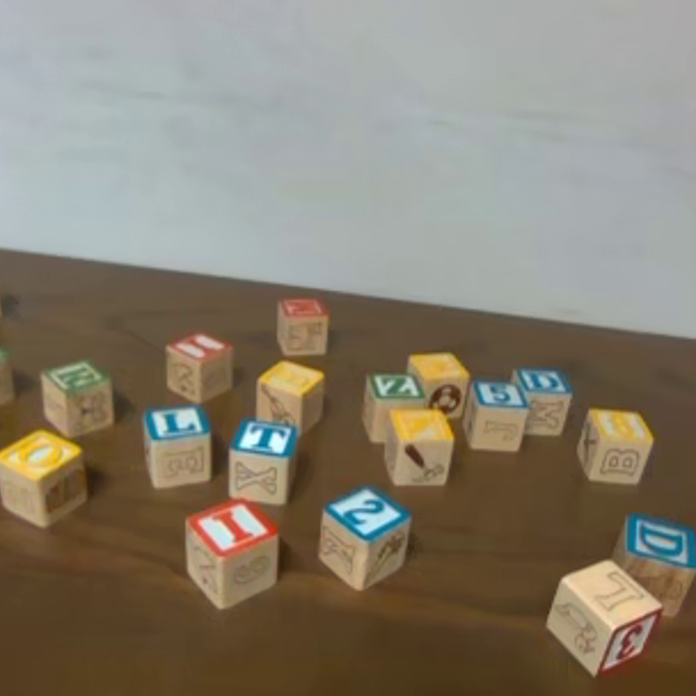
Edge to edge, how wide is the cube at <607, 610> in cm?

4.4 cm.

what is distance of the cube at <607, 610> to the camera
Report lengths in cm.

29.7 cm.

